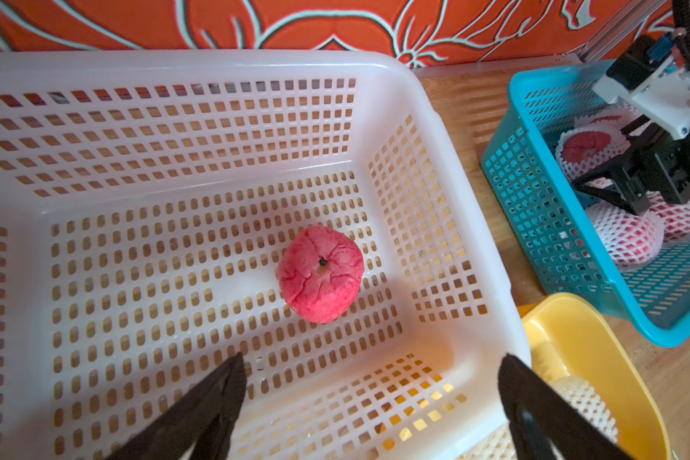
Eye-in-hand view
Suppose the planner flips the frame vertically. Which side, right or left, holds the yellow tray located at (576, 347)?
right
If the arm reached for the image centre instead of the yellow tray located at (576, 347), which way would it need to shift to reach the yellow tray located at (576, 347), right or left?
right
